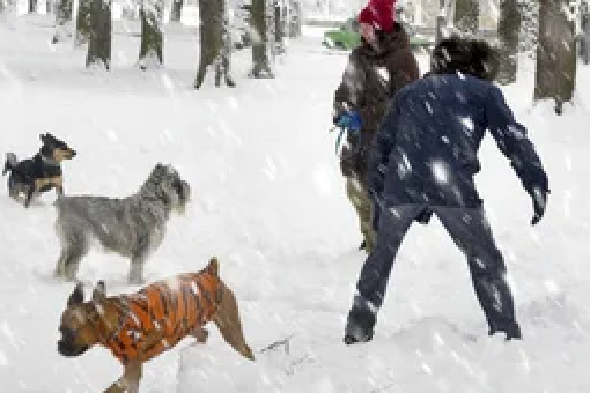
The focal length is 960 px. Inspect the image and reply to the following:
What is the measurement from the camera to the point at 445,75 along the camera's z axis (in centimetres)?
578

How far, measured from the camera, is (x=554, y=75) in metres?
15.9

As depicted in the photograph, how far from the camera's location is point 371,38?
7.70 metres

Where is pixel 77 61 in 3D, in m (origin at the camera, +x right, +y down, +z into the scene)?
(-5.38, -3.33, 23.82)

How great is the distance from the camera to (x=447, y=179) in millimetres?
5663

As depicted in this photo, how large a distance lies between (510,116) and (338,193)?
18.9 feet

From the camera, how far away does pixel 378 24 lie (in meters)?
7.62

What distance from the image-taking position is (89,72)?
2095 centimetres

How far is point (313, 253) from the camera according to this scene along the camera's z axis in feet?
28.5

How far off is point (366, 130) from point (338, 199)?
10.4 feet

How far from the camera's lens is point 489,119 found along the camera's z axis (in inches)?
223

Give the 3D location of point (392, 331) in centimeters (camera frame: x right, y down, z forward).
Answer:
(63, 89, 632)

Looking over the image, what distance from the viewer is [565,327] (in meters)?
6.06

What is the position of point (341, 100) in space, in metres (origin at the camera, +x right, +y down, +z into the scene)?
(0.37, -0.77, 7.82)
